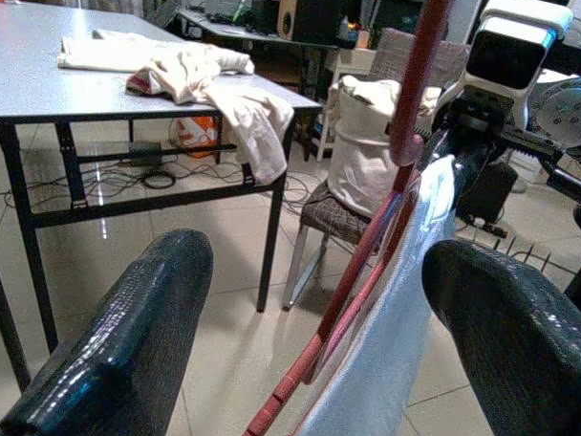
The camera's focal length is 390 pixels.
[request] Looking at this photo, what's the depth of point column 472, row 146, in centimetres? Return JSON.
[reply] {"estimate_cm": 25.5}
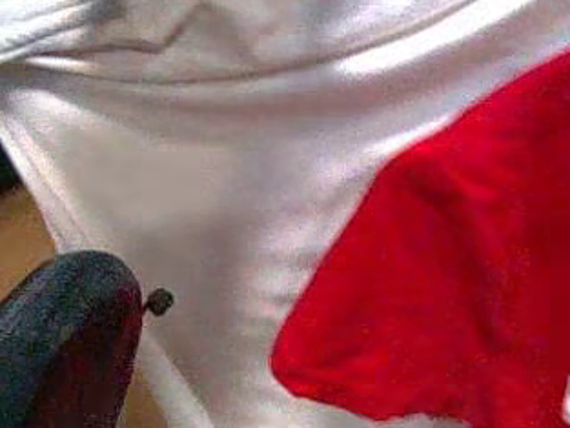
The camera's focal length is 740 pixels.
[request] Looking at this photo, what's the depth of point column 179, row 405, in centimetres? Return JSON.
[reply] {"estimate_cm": 41.4}
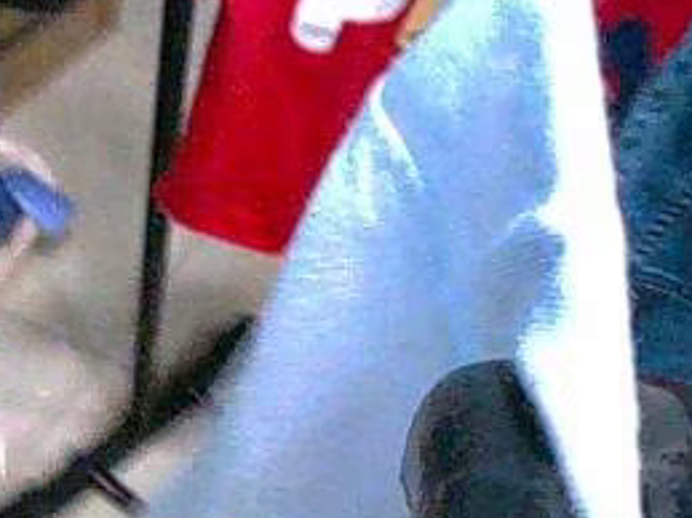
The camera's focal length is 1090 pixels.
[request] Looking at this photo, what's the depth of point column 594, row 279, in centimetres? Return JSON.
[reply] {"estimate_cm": 7.7}
